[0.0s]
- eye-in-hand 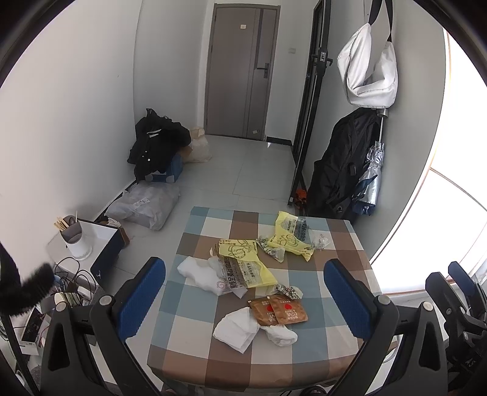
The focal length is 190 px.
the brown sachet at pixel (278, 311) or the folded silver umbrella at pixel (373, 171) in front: The brown sachet.
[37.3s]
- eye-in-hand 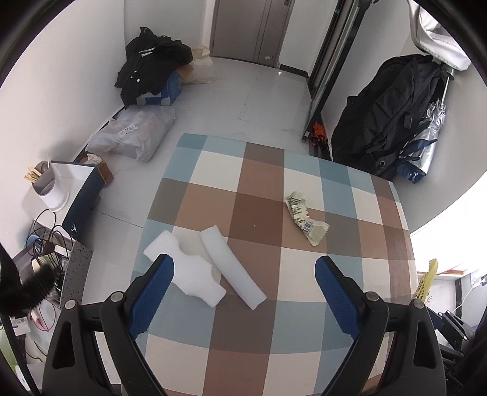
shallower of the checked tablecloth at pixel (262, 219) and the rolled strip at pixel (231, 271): The rolled strip.
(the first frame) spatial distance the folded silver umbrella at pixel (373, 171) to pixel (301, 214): 76.2 centimeters.
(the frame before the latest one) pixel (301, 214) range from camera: 118.9 centimeters.
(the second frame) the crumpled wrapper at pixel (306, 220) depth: 22.7 centimeters.
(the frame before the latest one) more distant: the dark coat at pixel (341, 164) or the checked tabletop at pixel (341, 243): The dark coat.
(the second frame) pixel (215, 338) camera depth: 15.5 centimeters.
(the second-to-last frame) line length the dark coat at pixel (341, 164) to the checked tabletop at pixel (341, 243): 24.1 centimeters.
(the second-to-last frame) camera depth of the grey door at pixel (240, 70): 194.3 centimeters.
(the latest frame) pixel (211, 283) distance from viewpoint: 16.4 centimeters.
